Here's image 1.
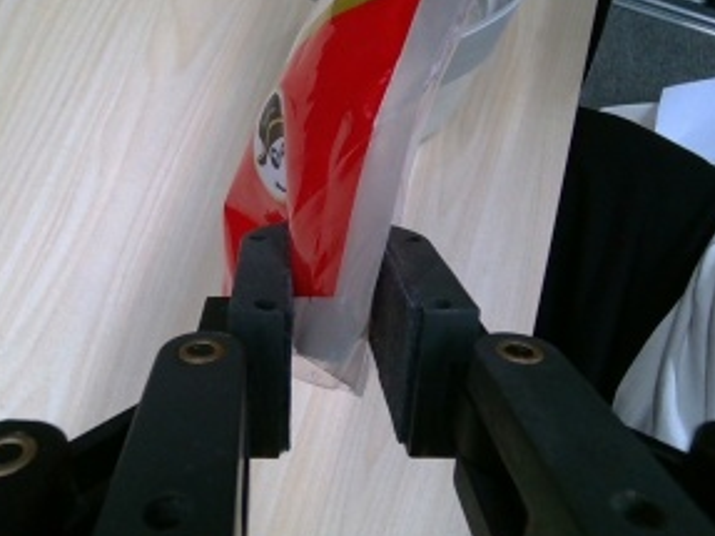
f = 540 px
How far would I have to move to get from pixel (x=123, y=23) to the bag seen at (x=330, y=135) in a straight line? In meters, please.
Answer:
About 0.296 metres
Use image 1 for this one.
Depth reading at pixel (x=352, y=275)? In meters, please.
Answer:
About 0.099 metres
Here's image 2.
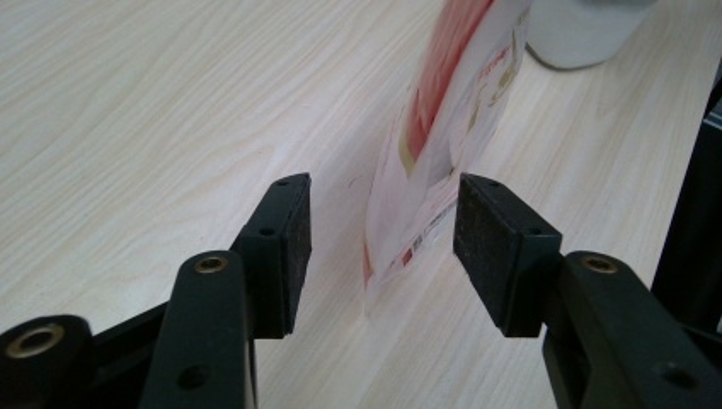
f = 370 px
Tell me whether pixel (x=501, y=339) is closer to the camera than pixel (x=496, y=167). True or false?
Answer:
True
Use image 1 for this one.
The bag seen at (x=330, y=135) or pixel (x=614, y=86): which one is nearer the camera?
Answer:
The bag seen at (x=330, y=135)
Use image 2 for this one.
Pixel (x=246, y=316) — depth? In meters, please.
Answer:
About 0.065 metres
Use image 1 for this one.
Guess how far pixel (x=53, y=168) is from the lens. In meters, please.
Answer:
About 0.290 metres
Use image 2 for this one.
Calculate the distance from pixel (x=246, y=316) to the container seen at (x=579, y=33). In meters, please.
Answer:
About 0.300 metres
